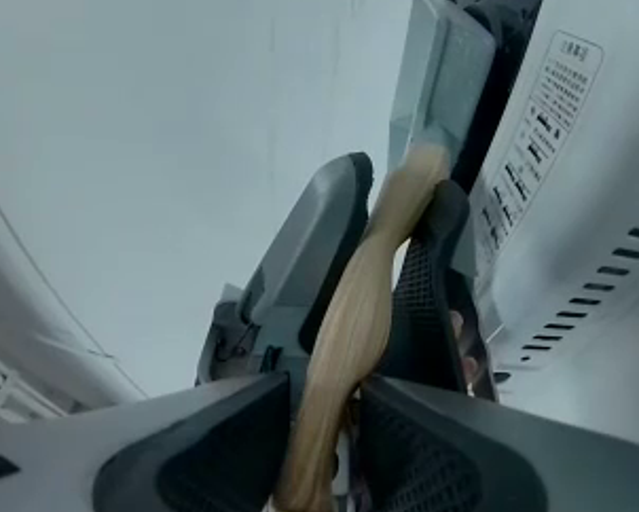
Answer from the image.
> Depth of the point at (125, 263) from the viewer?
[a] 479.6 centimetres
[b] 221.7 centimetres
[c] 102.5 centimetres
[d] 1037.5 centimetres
c
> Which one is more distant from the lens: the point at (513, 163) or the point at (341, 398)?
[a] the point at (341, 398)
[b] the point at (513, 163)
b
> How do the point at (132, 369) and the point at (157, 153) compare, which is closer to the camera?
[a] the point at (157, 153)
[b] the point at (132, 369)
a
